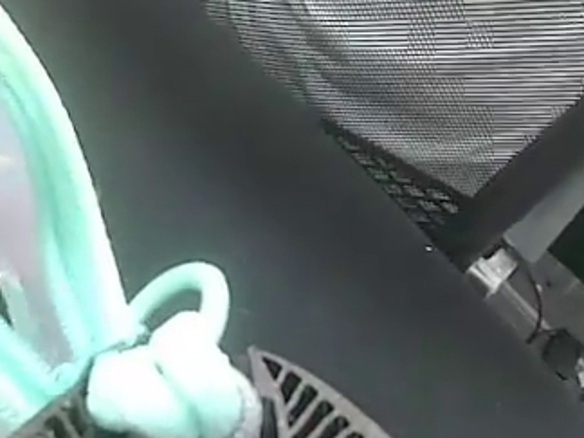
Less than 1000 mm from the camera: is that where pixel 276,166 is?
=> Yes
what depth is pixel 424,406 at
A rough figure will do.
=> Around 394 mm
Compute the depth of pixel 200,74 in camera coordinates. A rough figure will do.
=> Around 472 mm
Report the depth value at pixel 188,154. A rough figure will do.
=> Around 432 mm
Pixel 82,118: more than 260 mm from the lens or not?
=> Yes
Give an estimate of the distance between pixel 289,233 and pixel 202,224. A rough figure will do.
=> Around 48 mm
